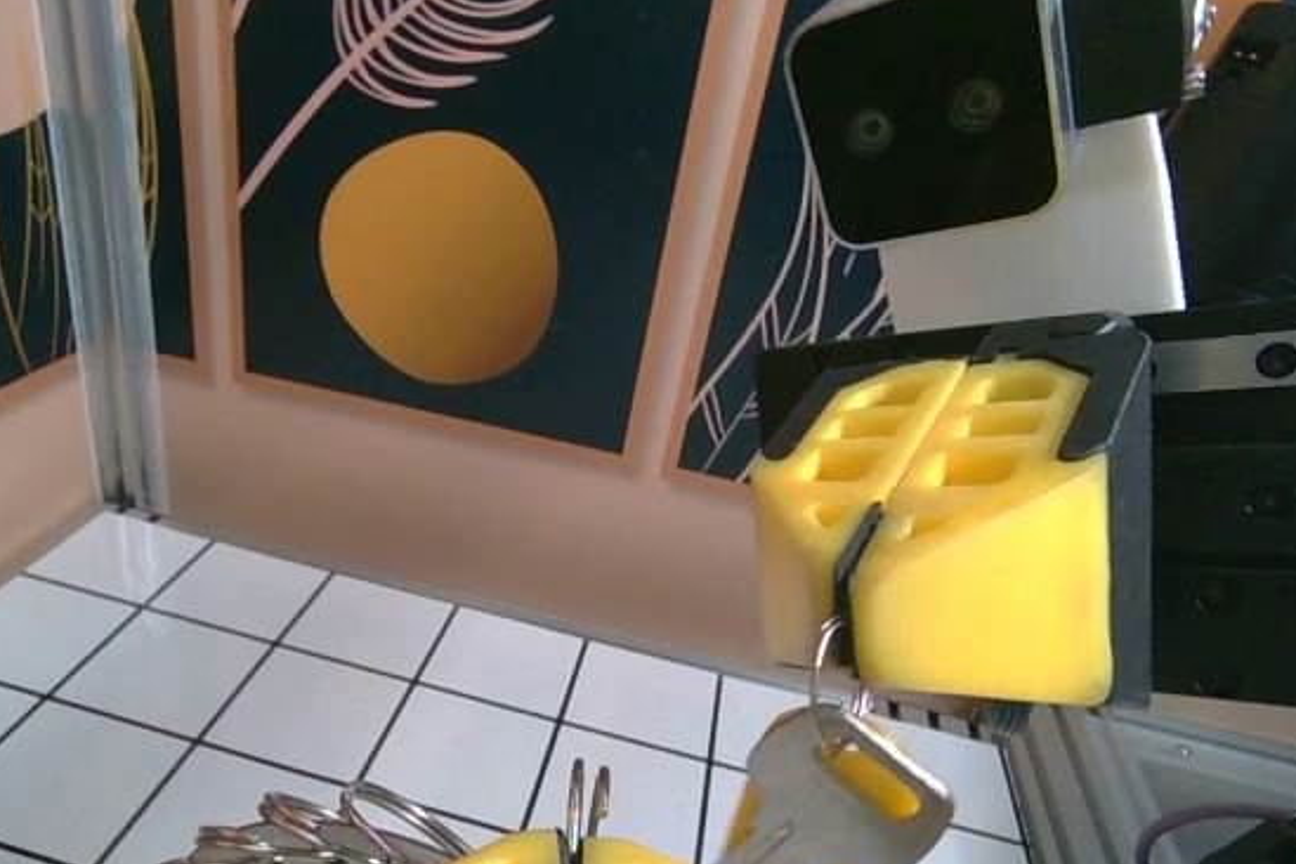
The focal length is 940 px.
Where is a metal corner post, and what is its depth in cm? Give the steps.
Pixel: (81, 10)
Opposite edges: (64, 248), (142, 241)
Span in pixels = sqrt((142 - 64)**2 + (248 - 241)**2) = 78 px
Real span ~ 5.4 cm
Distance = focal length * real span / span in pixels = 940 * 5.4 / 78 = 65.1 cm
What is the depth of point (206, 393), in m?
0.760
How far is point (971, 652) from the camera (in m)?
0.119
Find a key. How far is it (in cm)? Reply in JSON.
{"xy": [817, 825], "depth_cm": 12.2}
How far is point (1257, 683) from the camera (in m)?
0.157
